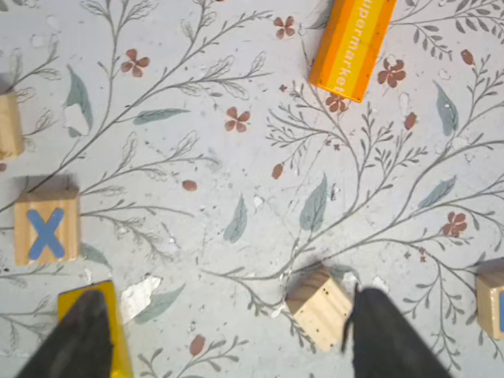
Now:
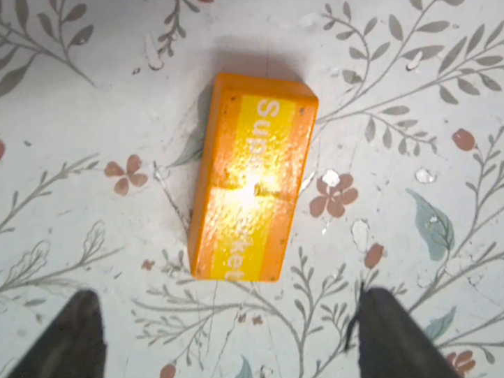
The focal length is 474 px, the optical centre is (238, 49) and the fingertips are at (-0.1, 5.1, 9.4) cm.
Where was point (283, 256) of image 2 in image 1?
[360, 101]
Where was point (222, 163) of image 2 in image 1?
[341, 25]
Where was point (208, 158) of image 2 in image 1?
[331, 25]
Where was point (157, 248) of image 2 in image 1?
[290, 78]
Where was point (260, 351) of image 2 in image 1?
[334, 172]
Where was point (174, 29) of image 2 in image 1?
out of view
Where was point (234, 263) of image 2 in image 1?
[336, 91]
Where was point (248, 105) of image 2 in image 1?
out of view
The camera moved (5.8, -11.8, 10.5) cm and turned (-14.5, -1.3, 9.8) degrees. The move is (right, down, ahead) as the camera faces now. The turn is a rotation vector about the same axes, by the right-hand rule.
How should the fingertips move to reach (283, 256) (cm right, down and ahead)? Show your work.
Same point in image 1: (360, 101)
Lens distortion: small
Corrected for the turn = (360, 101) rotated by (14.5, 1.3, -9.8) degrees = (370, -42)
Disparity in y = -42 - 256 = -298 px
Pixels from centre = -42 - 49 = -91 px
Depth = (focal length * move down - pixels from centre * move ahead) / disparity = (474 * (-11.8) - (-91) * 10.5) / (-298) = (-5593.2 - (-955.5)) / (-298) = -4637.7 / (-298) = 15.6 cm
Right of the camera: about 1.5 cm
Down from the camera: about 6.4 cm
Offset = (right, down, depth) - fingertips = (1.5, 6.4, 15.6) - (-0.1, 5.1, 9.4) = (1.6, 1.3, 6.2) cm
Would the fingertips close on that exact spot? no
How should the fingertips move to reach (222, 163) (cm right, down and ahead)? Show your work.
Same point in image 1: (341, 25)
Lens distortion: small
Corrected for the turn = (341, 25) rotated by (14.5, 1.3, -9.8) degrees = (341, -119)
Disparity in y = -119 - 163 = -282 px
Pixels from centre = -119 - 49 = -168 px
Depth = (focal length * move down - pixels from centre * move ahead) / disparity = (474 * (-11.8) - (-168) * 10.5) / (-282) = (-5593.2 - (-1764)) / (-282) = -3829.2 / (-282) = 13.6 cm
Right of the camera: about -0.5 cm
Down from the camera: about 3.1 cm
Offset = (right, down, depth) - fingertips = (-0.5, 3.1, 13.6) - (-0.1, 5.1, 9.4) = (-0.4, -2.0, 4.2) cm
Would the fingertips close on that exact spot? no
